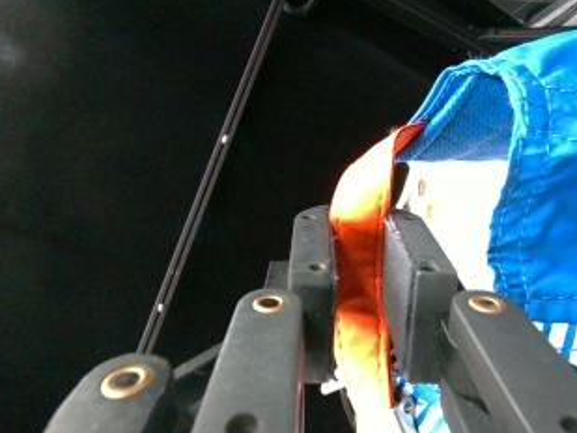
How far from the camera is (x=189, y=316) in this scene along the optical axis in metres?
1.31

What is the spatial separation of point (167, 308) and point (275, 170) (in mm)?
568

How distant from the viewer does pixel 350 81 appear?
153.8 centimetres

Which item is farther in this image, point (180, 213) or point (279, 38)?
point (279, 38)

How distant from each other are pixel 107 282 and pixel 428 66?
145.7cm

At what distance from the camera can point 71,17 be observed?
49.04 inches

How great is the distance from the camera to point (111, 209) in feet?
4.13

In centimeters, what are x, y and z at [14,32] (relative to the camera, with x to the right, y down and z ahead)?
(-77.1, -52.0, 119.9)

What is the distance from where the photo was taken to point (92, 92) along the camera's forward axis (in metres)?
1.25

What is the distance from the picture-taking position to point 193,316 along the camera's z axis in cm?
131.4

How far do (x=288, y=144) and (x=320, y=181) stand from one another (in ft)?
0.57

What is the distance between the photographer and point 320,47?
1.51 metres

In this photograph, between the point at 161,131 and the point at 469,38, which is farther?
the point at 469,38

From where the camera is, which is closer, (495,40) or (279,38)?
(279,38)

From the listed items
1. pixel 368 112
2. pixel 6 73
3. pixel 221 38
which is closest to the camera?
pixel 6 73

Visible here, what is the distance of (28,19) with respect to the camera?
1.21 metres

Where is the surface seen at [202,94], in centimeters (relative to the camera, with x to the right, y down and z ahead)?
(-27.7, -40.0, 134.8)

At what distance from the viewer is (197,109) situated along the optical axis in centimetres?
134.0

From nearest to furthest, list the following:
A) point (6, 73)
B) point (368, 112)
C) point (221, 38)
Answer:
point (6, 73) < point (221, 38) < point (368, 112)

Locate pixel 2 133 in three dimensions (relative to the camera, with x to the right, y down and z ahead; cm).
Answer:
(-79.0, -23.1, 118.5)

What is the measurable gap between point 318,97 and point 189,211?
62.3 centimetres

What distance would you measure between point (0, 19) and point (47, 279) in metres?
0.74

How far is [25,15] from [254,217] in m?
0.88
